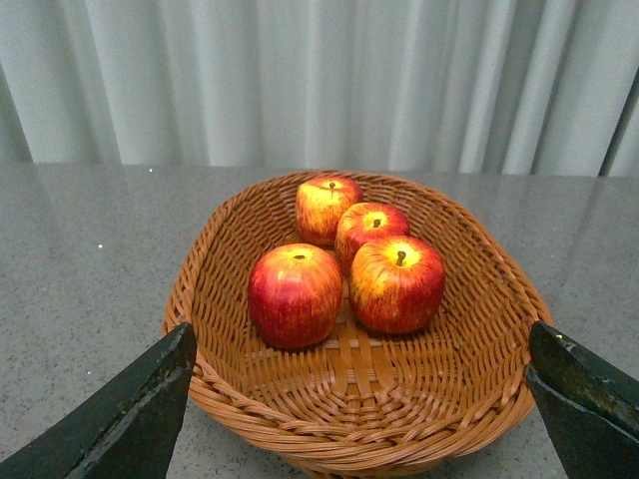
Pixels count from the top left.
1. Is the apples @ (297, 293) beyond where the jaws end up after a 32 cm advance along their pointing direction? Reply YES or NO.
NO
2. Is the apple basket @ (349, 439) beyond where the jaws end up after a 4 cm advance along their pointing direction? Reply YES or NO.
NO
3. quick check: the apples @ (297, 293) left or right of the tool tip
Left.
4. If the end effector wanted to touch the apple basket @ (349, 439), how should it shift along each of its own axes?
Right by 0.4 cm, down by 8.4 cm, forward by 2.6 cm.
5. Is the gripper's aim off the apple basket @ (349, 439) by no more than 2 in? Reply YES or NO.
NO
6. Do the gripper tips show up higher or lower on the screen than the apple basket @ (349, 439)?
Higher.
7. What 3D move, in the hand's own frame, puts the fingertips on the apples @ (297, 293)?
Left by 2.3 cm, down by 8.5 cm, forward by 12.8 cm.
